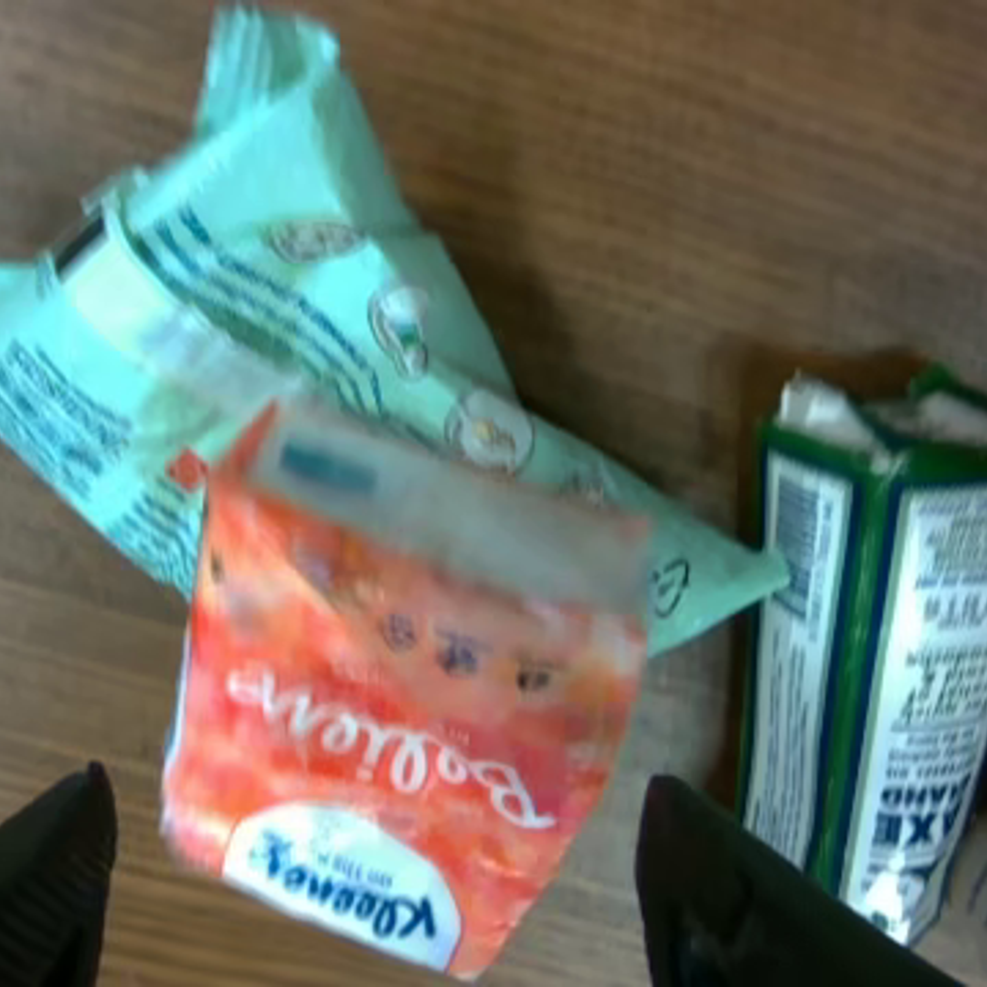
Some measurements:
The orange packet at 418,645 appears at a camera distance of 10 centimeters.
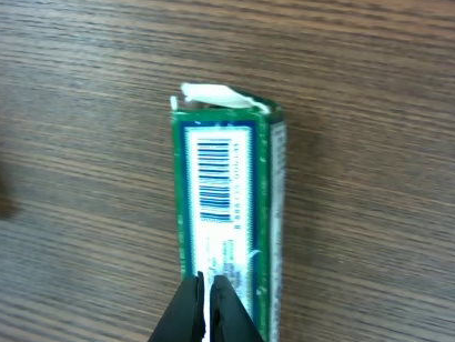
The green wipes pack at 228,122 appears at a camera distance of 9 centimeters.
